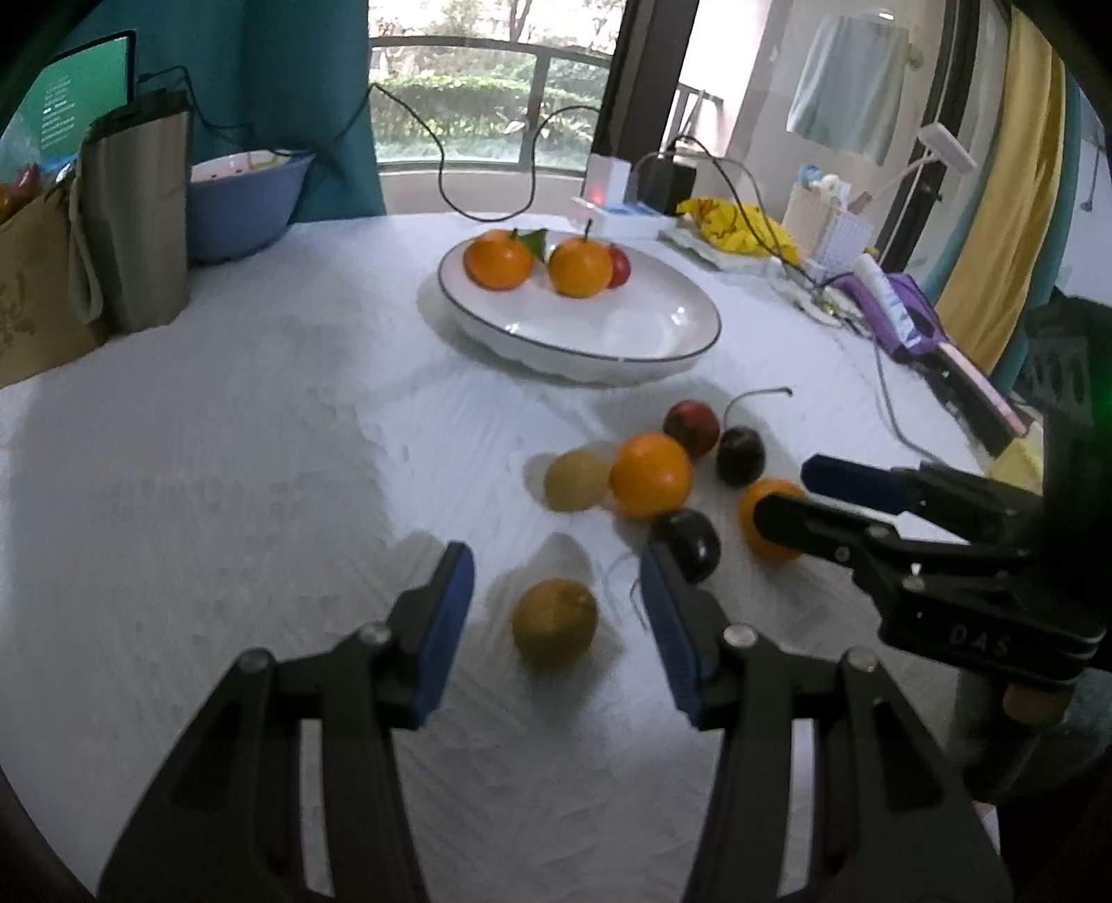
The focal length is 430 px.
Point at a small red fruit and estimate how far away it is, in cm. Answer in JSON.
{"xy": [693, 424], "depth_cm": 18.2}
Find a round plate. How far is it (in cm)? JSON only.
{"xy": [643, 330], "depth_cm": 26.3}
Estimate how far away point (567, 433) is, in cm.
19.3
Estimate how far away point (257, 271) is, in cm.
25.5
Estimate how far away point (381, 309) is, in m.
0.238
